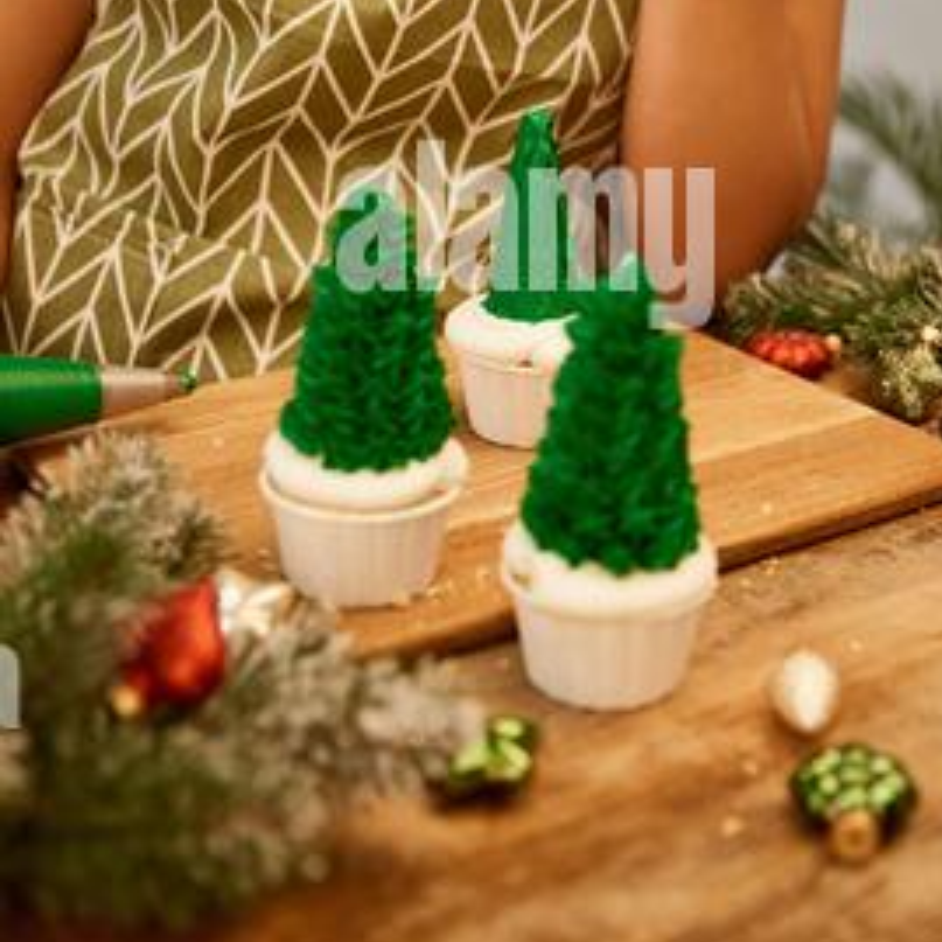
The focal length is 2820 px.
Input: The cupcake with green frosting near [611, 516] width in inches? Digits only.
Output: 2.0
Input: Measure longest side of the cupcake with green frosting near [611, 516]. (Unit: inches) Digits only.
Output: 5.0
